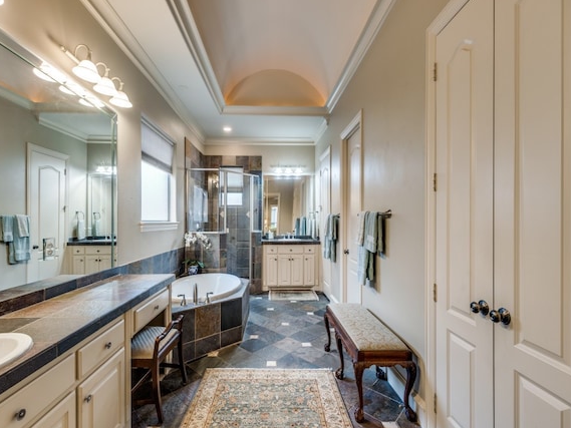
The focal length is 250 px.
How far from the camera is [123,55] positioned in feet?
6.98

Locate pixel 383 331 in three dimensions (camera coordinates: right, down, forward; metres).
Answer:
(0.70, 0.85, 1.81)

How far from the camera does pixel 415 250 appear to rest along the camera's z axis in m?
1.65

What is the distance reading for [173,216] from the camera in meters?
3.27

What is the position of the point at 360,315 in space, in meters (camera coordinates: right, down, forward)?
(0.62, 0.85, 2.10)

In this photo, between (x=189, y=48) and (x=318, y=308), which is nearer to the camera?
(x=189, y=48)

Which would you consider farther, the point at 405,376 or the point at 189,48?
the point at 189,48

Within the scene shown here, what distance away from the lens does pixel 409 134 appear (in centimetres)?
172

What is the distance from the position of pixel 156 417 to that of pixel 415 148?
2453 mm

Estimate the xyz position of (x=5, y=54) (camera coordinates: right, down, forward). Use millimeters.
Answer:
(-1368, -777, 1199)

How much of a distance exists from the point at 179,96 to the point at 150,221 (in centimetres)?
159

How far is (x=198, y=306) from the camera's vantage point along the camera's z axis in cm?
238

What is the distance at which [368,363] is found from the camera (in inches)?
63.0

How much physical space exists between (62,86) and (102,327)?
146 centimetres

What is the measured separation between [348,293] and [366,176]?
144 centimetres

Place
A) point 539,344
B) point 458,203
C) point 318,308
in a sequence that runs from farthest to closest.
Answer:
point 318,308 > point 458,203 > point 539,344

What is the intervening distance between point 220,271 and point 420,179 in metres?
3.15

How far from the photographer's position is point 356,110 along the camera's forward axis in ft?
8.75

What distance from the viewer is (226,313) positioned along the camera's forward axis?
2.54 meters

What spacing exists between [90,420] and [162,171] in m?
2.50

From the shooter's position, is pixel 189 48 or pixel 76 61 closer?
pixel 76 61

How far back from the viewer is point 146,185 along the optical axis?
267 cm

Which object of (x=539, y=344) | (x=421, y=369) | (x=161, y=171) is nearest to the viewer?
(x=539, y=344)
